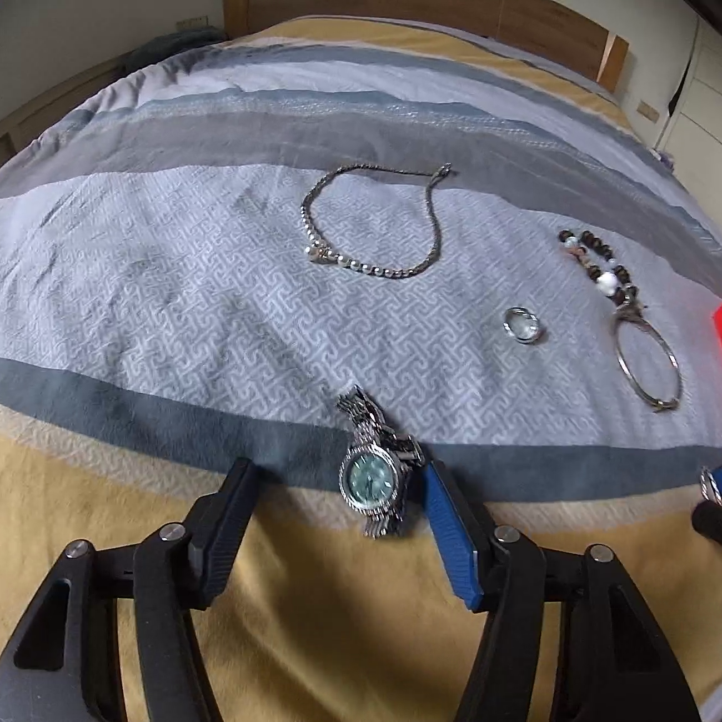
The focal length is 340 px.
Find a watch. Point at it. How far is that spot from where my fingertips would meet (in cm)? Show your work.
Where the fingertips would meet: pixel (338, 467), depth ≈ 13.1 cm
Watch: pixel (380, 460), depth ≈ 10.9 cm
Forward = object depth - fingertip depth = 10.9 - 13.1 = -2.2 cm
Right of the fingertips ≈ 1.3 cm
Down from the fingertips ≈ -0.8 cm
Straight-line distance = √(forward² + right² + down²) = √((-2.2)² + 1.3² + (-0.8)²) = 2.7 cm
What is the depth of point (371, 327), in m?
0.137
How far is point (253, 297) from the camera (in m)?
0.141
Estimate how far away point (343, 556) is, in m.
0.097
